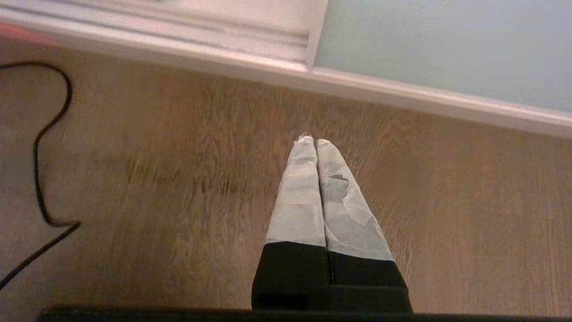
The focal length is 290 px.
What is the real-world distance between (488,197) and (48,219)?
1053 mm

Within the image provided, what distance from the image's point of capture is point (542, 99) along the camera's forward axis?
65.8cm

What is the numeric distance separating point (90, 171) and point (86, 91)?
0.205m

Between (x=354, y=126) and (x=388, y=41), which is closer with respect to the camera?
(x=388, y=41)

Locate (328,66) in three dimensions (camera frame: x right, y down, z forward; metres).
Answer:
(0.094, -0.221, 0.660)

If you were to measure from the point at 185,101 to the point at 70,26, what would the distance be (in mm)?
306

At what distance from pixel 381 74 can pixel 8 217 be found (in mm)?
893

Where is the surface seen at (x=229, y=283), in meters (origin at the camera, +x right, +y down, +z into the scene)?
(-0.130, 0.269, 0.638)

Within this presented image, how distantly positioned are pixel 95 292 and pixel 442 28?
0.863m

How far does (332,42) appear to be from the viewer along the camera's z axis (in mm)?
573

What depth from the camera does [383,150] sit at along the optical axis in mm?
727

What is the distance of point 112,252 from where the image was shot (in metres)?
0.634

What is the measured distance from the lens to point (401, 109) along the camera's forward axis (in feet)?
2.470

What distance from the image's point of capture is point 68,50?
72.2 centimetres

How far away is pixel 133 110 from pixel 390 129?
0.650 metres

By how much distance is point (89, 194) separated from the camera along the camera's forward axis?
2.153 feet

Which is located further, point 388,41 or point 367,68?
point 367,68

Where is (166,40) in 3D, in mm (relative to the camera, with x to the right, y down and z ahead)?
(-285, -288, 665)

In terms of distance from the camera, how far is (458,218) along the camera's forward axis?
70.4cm

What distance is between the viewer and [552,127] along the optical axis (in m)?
0.744
